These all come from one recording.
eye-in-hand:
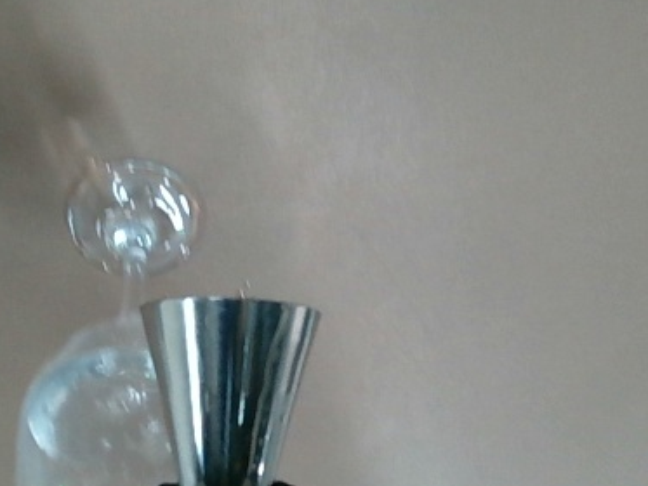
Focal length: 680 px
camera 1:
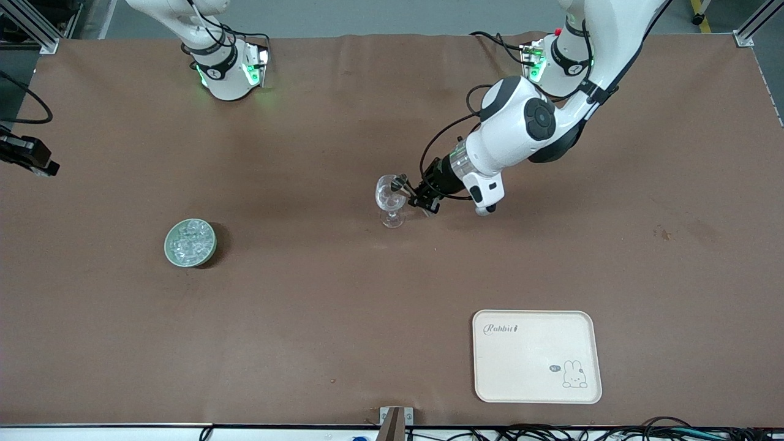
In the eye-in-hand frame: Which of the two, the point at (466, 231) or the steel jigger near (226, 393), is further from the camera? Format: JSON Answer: {"value": "point at (466, 231)"}
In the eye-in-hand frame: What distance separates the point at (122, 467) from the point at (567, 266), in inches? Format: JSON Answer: {"value_in": 12.1}
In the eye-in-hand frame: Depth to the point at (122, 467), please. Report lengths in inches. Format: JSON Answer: {"value_in": 8.9}
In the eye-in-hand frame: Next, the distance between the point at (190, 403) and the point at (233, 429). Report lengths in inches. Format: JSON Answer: {"value_in": 0.4}
